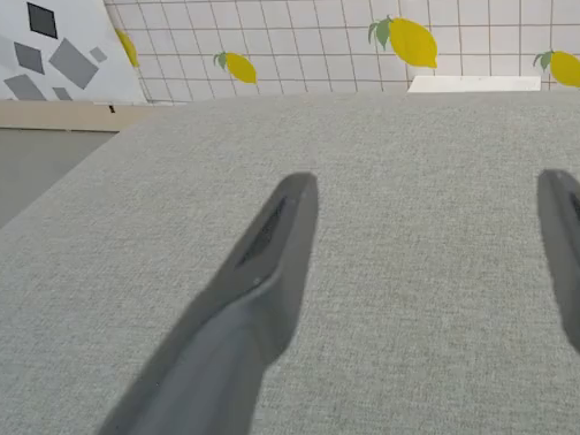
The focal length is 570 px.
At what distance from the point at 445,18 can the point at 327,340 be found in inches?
30.70

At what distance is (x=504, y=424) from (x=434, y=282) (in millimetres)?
78

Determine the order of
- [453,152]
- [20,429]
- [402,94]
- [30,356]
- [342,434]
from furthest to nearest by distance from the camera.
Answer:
[402,94] > [453,152] > [30,356] > [20,429] > [342,434]

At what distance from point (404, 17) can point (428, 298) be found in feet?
2.532

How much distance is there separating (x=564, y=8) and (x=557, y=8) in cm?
1.1

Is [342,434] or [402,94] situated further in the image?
[402,94]

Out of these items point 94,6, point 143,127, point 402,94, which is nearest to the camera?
point 402,94

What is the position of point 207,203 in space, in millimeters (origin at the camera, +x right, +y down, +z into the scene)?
(-51, -10, 379)

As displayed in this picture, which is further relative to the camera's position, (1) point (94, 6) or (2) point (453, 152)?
(1) point (94, 6)

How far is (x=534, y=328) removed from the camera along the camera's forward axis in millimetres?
234

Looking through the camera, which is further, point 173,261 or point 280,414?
point 173,261

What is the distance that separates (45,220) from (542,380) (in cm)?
33.2

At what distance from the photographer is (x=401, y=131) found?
39.9 cm

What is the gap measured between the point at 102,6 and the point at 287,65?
38.0cm

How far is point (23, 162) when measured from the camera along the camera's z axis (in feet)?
4.474

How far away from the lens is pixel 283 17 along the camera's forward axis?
101.2cm

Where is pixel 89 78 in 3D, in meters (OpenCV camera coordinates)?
(-0.424, -0.301, 1.287)

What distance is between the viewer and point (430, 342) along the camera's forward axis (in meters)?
0.246

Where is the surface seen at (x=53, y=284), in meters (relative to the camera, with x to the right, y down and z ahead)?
(-0.129, 0.036, 0.350)

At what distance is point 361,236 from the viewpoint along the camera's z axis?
312 mm

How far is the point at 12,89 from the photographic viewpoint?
1.404 metres

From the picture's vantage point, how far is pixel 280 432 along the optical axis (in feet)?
0.776

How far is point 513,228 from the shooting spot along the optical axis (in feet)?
0.935
